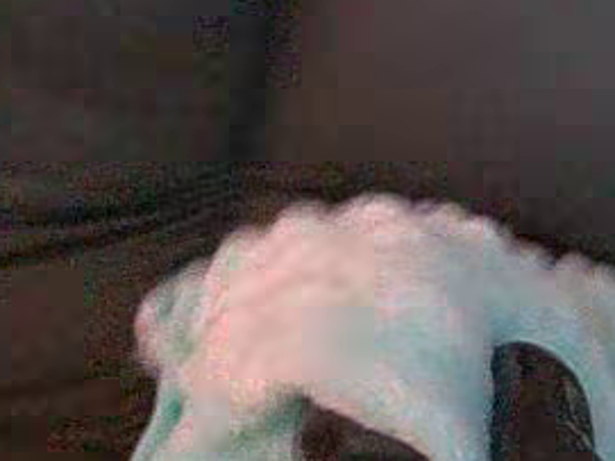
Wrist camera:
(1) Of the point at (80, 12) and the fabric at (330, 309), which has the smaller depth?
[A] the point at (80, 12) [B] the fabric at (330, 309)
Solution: B
